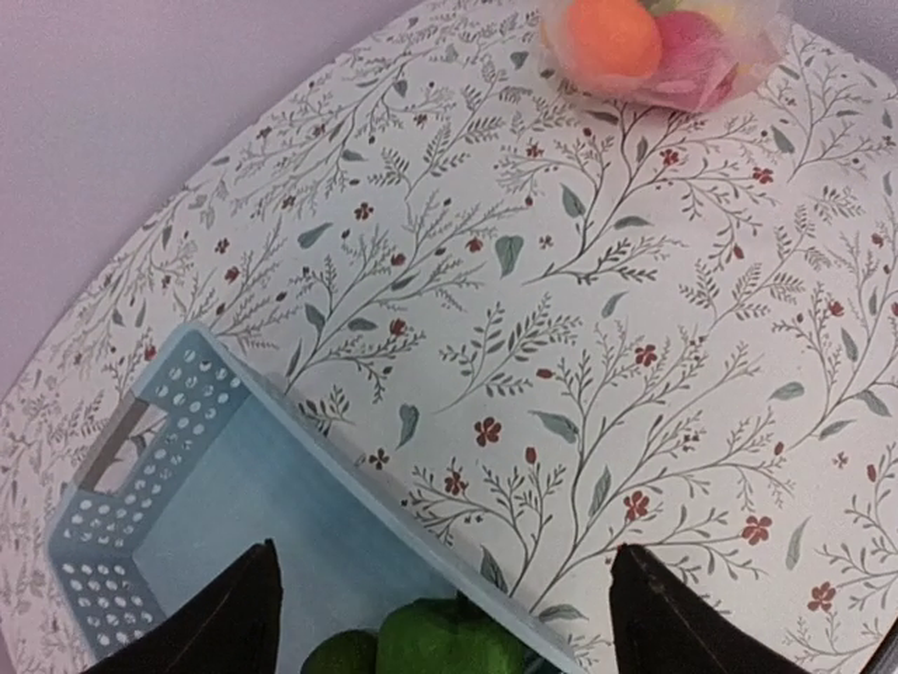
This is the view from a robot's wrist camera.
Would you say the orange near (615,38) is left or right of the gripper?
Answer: Right.
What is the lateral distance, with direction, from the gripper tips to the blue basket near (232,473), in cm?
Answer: 14.9cm to the left.
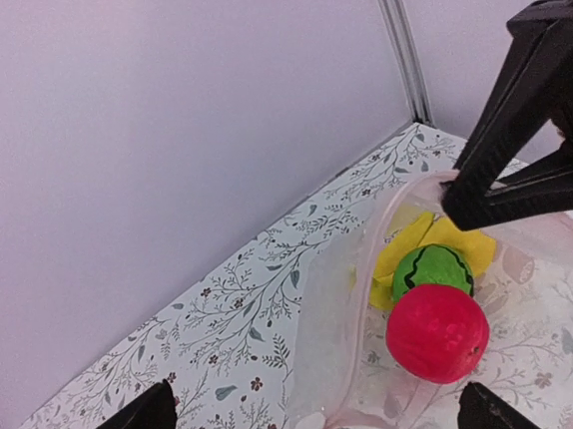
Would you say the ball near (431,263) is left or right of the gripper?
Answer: Right.
